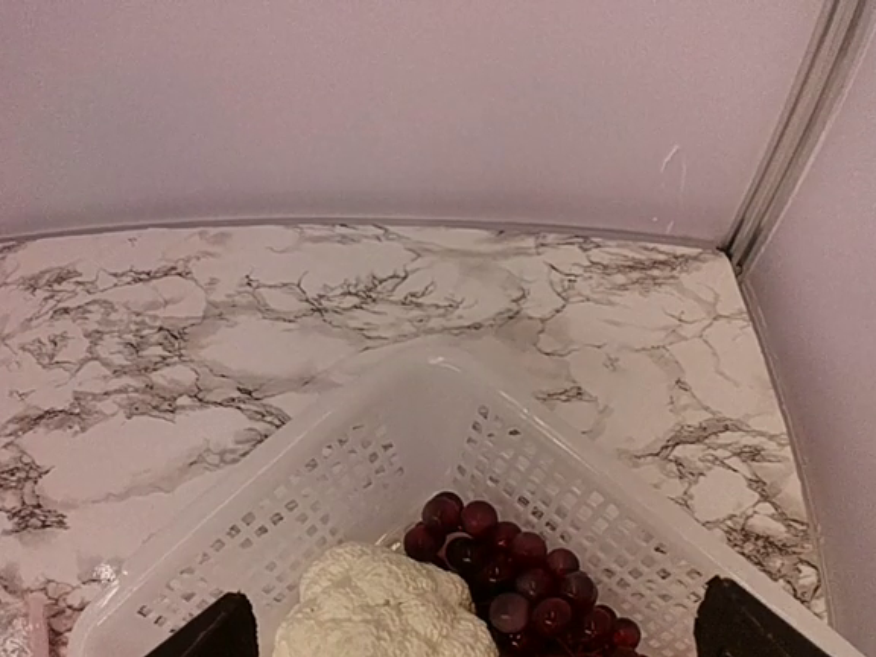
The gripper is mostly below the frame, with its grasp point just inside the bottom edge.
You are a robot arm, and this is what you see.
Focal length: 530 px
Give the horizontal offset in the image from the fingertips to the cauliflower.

Looks like 3.8 centimetres left.

